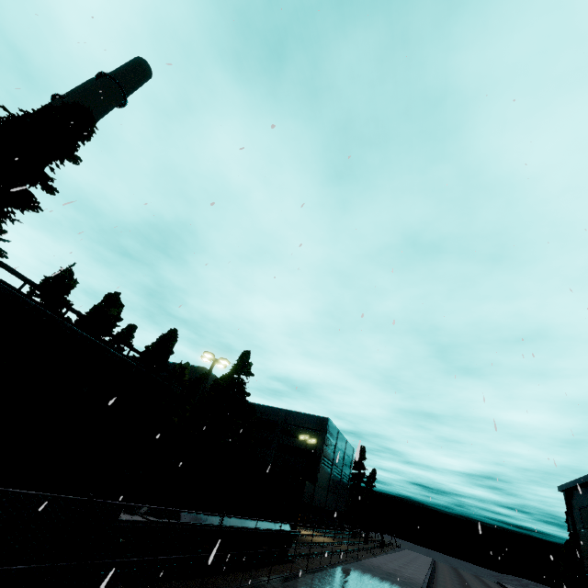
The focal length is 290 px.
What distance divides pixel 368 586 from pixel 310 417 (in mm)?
34447

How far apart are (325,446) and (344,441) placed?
13625 mm

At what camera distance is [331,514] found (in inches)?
2104

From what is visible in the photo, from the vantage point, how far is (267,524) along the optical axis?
1479cm

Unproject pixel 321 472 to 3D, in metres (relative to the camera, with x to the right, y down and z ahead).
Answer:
(4.39, 28.95, 47.62)

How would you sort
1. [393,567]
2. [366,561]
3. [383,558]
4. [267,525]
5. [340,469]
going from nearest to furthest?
[267,525] < [366,561] < [393,567] < [383,558] < [340,469]

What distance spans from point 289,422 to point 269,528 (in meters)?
39.1

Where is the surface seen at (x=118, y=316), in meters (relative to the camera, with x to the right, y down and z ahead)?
(-20.59, 2.63, 34.41)

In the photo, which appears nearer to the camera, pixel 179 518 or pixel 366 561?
pixel 179 518

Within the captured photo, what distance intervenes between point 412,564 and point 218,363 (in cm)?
3903

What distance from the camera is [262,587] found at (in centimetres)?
1195

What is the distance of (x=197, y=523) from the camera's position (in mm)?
10328

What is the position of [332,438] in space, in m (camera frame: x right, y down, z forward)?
(6.85, 26.01, 52.84)

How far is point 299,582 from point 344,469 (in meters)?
54.4

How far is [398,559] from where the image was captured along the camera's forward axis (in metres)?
38.5

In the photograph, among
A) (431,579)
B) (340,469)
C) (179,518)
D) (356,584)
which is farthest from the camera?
(340,469)

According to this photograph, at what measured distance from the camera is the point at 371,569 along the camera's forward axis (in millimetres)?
23844

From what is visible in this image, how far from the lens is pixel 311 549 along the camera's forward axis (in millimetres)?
23562

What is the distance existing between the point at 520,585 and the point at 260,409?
68762 mm

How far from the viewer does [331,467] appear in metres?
52.6

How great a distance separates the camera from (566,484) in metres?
45.7

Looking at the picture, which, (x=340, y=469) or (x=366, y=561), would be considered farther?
(x=340, y=469)

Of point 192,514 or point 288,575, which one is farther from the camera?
point 288,575
